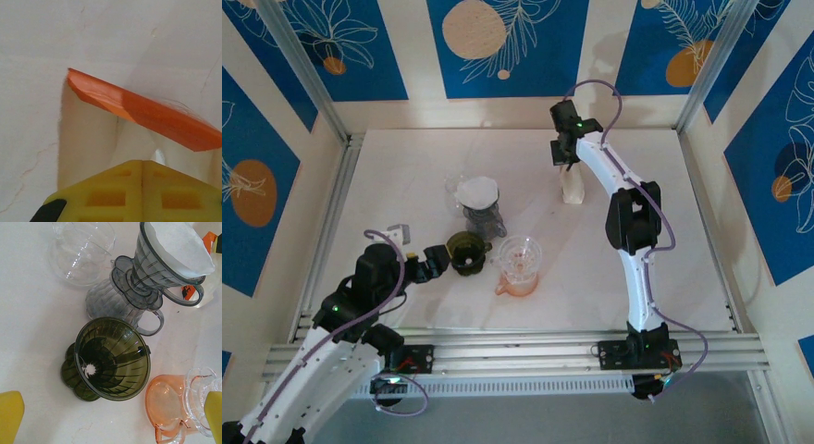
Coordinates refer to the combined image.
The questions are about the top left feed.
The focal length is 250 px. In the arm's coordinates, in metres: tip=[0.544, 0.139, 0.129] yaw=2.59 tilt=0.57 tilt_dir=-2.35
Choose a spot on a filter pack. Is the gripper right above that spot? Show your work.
Filter pack: pixel (147, 116)
Going straight down, the gripper lands at: (123, 136)
Offset right in the picture ≈ -0.002 m
Offset up in the picture ≈ 0.022 m
Picture right, in the arm's axes = (cos(yaw), sin(yaw)) = (cos(2.59), sin(2.59)) = (-0.852, 0.524)
Picture up, in the arm's axes = (-sin(yaw), cos(yaw)) = (-0.524, -0.852)
Move = offset right × picture right + offset up × picture up = -0.002 × (-0.852, 0.524) + 0.022 × (-0.524, -0.852) = (-0.010, -0.020) m
Target = tip + move = (0.544, 0.139) + (-0.010, -0.020) = (0.534, 0.119) m
Distance to move = √((-0.010)² + (-0.020)²) = 0.022 m
Lined up (within 0.02 m)? 0.022 ≥ 0.02, so no
